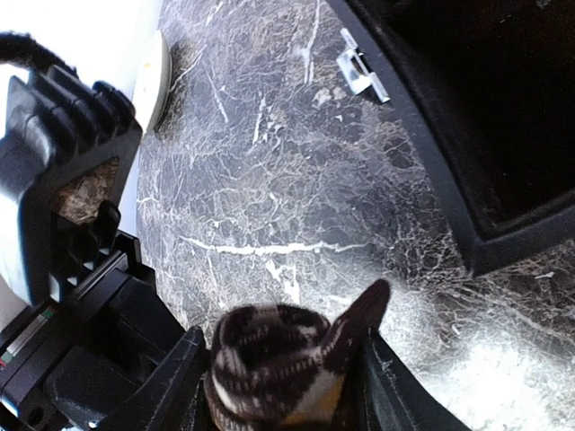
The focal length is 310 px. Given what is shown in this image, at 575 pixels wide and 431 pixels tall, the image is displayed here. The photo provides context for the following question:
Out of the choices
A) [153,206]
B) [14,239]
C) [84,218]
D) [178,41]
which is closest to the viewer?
[14,239]

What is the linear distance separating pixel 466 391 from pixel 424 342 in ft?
0.116

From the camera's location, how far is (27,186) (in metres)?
0.036

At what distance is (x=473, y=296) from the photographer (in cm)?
11.8

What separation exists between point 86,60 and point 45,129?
0.669 metres

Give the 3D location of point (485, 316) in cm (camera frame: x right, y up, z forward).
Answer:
(9.4, -4.7, 11.3)

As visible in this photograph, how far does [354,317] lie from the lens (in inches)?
3.15

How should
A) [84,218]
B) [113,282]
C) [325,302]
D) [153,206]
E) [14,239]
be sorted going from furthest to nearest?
[153,206]
[325,302]
[113,282]
[84,218]
[14,239]

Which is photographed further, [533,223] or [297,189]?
[297,189]

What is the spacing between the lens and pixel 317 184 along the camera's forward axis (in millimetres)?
196

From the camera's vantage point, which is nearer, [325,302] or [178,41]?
[325,302]

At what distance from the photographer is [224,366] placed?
0.224 ft

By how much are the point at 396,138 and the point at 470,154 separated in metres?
0.084

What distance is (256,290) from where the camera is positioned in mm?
251

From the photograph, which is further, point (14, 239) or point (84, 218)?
point (84, 218)

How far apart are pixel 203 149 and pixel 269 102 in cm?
12.2

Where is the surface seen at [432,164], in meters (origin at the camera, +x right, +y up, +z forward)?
(0.035, 0.011, 0.064)

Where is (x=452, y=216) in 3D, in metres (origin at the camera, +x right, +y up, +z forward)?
(0.038, -0.001, 0.060)

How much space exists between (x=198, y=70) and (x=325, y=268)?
29.6 cm

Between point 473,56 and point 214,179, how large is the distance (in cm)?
25.5

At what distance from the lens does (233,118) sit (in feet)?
0.914

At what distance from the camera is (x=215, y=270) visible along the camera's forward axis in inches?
12.20

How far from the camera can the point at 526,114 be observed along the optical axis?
0.309 ft
